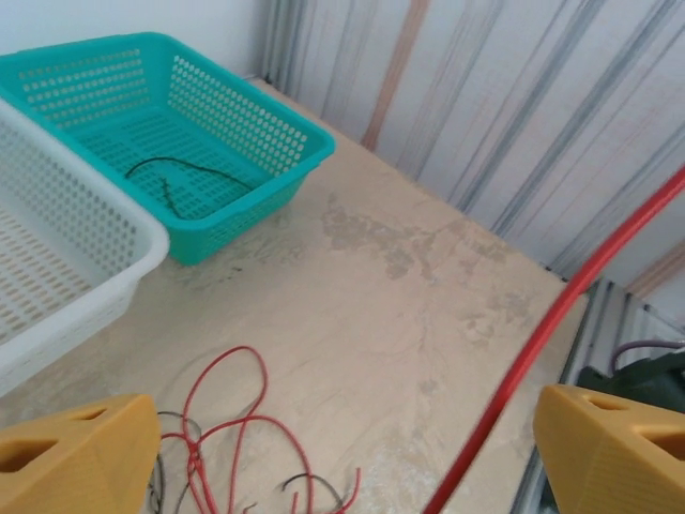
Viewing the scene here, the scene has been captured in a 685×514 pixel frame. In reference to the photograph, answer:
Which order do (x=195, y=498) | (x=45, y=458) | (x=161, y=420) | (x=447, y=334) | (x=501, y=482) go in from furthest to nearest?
(x=447, y=334)
(x=501, y=482)
(x=161, y=420)
(x=195, y=498)
(x=45, y=458)

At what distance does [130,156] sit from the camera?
56.8 cm

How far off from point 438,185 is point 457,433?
1.558 ft

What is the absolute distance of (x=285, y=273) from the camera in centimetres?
50.8

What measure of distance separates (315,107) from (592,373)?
26.58 inches

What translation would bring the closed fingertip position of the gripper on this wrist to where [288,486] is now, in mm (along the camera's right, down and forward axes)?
(-43, 164, 259)

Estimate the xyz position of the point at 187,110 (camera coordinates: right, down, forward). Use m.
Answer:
(-0.233, -0.222, 0.644)

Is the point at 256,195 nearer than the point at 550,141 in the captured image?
Yes

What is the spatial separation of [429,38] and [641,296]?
531mm

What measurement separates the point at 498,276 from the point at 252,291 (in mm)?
358

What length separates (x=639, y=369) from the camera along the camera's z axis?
370mm

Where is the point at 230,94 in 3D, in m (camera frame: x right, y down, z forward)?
(-0.154, -0.228, 0.593)

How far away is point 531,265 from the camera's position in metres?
0.649

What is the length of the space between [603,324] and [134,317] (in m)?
0.616

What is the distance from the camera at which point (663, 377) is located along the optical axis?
1.164 ft

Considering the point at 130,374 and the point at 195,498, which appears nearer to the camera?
the point at 195,498

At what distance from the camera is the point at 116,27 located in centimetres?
62.4

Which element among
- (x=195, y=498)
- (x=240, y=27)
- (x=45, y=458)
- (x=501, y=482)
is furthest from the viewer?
(x=240, y=27)

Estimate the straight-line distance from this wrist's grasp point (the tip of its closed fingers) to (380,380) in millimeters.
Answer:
368

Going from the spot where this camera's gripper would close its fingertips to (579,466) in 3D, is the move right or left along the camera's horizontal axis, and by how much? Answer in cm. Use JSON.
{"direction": "right", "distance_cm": 4.3}

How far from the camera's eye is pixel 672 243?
59.6cm

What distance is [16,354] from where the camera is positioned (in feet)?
0.882

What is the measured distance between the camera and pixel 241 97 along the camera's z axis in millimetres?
585

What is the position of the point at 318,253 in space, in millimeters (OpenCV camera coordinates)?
(-26, -1, 545)

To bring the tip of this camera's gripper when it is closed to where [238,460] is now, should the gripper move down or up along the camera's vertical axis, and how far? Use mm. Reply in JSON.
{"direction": "down", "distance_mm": 143}

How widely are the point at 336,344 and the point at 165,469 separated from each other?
0.661 ft

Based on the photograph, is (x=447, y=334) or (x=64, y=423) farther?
(x=447, y=334)
